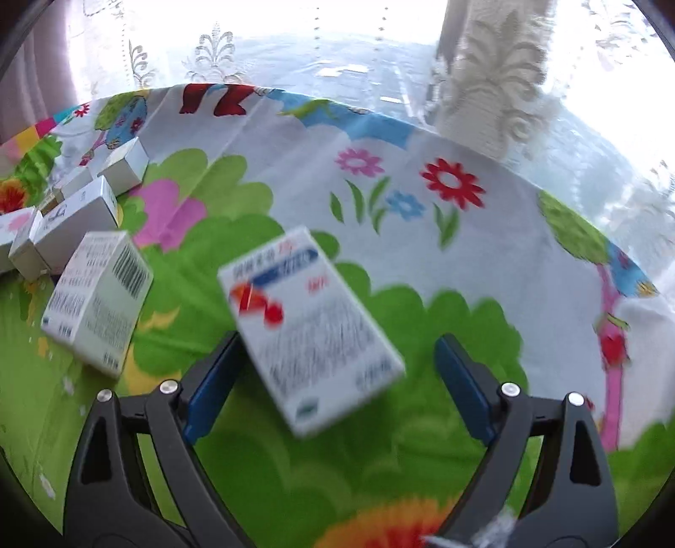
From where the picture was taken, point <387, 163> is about 6 in away.
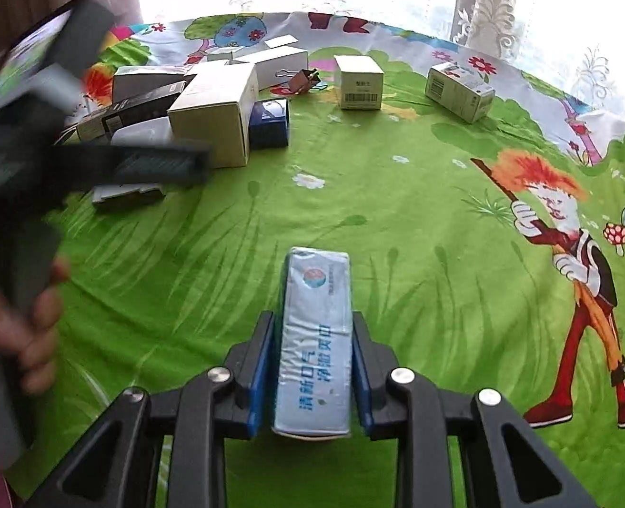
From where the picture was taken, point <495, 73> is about 12 in away.
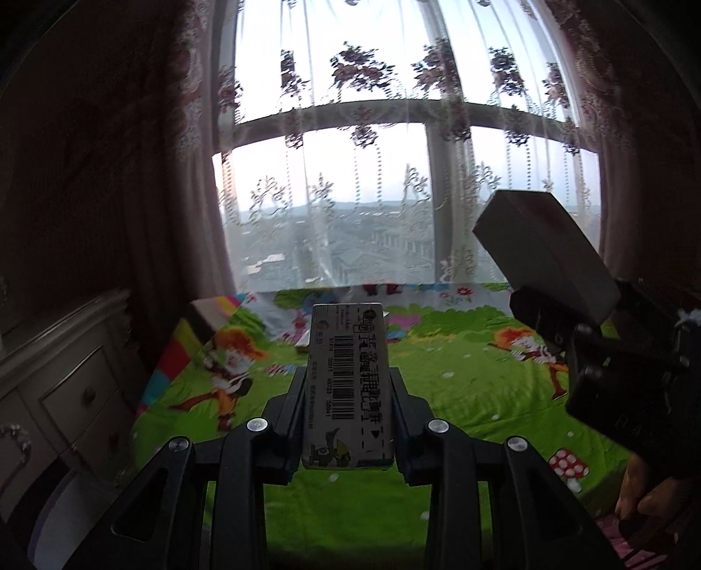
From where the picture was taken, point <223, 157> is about 25 in away.
